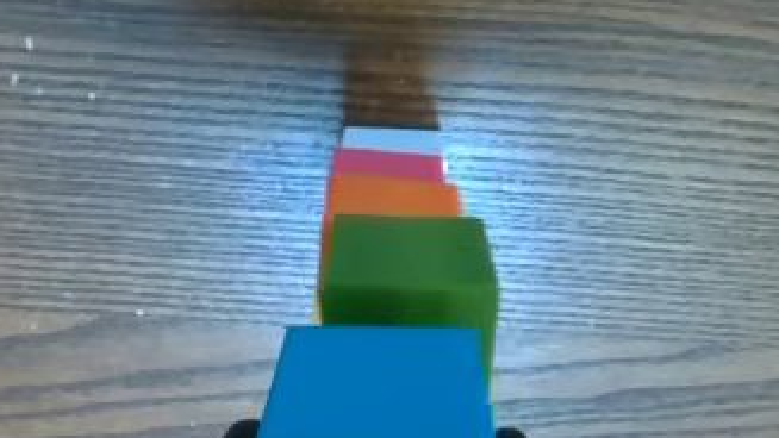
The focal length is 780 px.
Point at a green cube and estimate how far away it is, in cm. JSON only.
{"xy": [410, 274], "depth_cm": 11.5}
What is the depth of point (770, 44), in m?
0.197
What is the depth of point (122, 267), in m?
0.223
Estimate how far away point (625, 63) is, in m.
0.199
